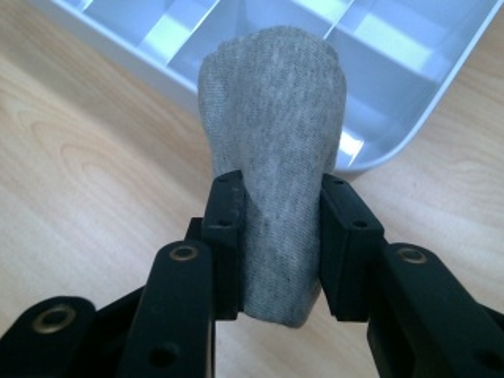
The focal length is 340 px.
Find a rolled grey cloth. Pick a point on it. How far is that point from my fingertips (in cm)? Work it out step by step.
Where the fingertips would meet: pixel (276, 208), depth ~ 11.2 cm
Rolled grey cloth: pixel (274, 166), depth ~ 8.6 cm
Ahead = object depth - fingertip depth = 8.6 - 11.2 = -2.6 cm
Right of the fingertips ~ -0.3 cm
Down from the fingertips ~ -1.2 cm
Distance = sqrt(ahead**2 + right**2 + down**2) = sqrt((-2.6)**2 + (-0.3)**2 + (-1.2)**2) = 2.9 cm
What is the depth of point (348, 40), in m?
0.184
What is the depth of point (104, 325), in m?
0.062
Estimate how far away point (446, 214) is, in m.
0.215
